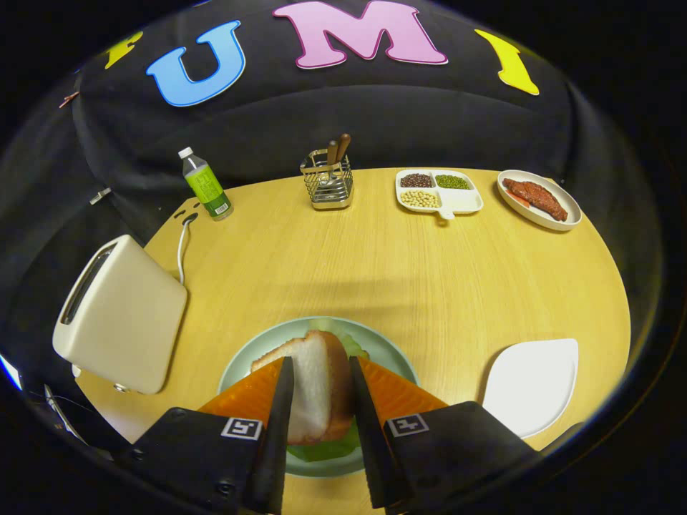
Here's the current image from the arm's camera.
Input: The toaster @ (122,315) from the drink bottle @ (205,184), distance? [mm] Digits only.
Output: 374
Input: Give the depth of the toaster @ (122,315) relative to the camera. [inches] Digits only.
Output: 6.8
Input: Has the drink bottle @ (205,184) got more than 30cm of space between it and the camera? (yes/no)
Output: Yes
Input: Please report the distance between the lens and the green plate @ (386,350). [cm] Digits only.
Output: 21.2
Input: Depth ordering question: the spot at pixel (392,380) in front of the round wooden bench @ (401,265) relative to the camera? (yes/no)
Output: Yes
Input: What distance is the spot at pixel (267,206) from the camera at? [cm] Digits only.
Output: 50.6
